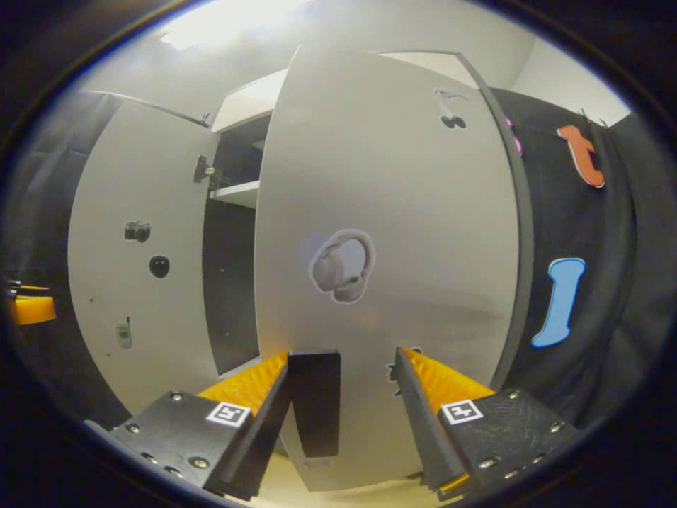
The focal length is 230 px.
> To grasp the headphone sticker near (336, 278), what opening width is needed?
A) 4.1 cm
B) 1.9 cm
A)
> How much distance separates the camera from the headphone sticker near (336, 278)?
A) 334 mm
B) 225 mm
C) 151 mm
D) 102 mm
C)
